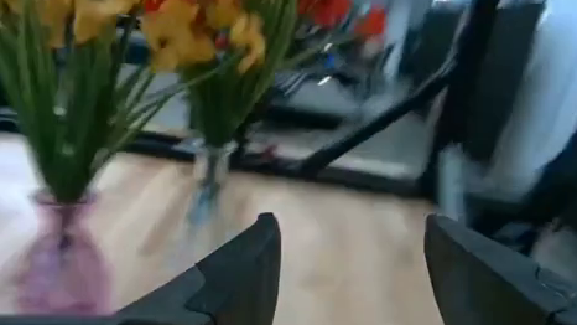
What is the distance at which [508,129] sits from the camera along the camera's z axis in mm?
3700

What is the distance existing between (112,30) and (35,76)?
0.073 metres

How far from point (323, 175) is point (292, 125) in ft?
1.124

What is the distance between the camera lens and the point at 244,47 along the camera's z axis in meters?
0.255

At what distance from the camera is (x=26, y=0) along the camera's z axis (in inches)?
9.26

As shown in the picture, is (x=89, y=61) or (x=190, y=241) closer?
(x=89, y=61)

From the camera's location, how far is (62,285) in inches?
11.50

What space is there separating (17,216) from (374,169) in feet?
1.765

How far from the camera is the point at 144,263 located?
16.10 inches

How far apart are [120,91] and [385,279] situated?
33.9 cm

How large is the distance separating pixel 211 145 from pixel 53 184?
11.0cm

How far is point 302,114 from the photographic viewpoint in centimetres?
100.6

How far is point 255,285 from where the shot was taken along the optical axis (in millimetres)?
79

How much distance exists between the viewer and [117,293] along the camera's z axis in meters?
0.363

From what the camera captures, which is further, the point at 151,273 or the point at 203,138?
the point at 151,273

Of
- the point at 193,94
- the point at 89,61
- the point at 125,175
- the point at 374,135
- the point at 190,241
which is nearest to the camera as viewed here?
the point at 89,61

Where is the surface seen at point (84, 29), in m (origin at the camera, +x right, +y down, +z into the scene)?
(-0.106, -0.069, 0.216)

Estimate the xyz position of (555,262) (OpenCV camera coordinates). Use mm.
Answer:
(1695, 634, 2412)

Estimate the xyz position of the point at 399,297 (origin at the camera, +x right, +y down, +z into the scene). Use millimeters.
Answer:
(118, 143, 419)

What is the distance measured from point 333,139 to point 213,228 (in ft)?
1.273

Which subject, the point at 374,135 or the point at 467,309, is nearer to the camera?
the point at 467,309

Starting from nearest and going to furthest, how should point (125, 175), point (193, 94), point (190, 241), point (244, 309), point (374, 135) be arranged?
1. point (244, 309)
2. point (193, 94)
3. point (190, 241)
4. point (125, 175)
5. point (374, 135)

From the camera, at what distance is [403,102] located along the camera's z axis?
655 mm
